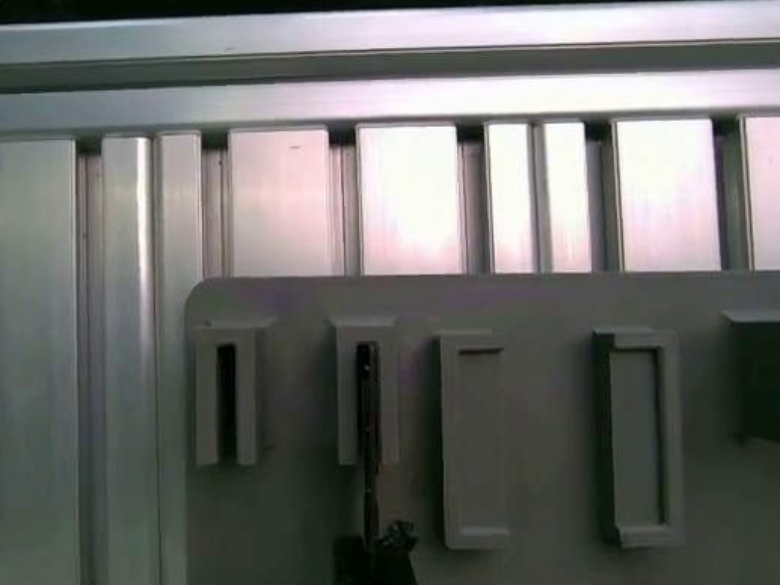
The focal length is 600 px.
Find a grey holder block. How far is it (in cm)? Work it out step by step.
Location: (635, 359)
Edges: (635, 329), (644, 546)
Apparent span = sqrt((644 - 635)**2 + (546 - 329)**2) = 217 px
Real span ~ 5.8 cm
Depth = focal length * real span / apparent span = 600 * 5.8 / 217 = 16.0 cm
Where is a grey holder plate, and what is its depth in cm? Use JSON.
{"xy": [575, 468], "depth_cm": 17.1}
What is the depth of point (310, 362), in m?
0.173
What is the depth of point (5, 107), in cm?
18.2
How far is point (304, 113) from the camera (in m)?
0.181
